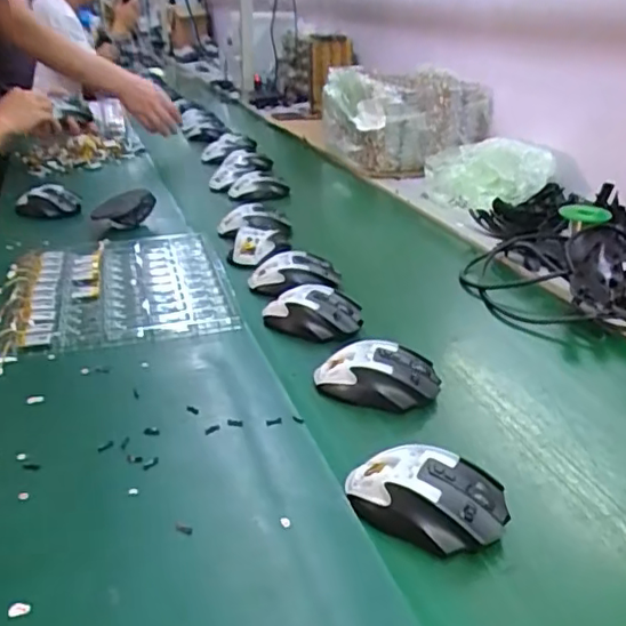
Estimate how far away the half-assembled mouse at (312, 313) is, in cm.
75.2
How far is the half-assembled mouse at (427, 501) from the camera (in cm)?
47.6
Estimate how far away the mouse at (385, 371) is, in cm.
63.0
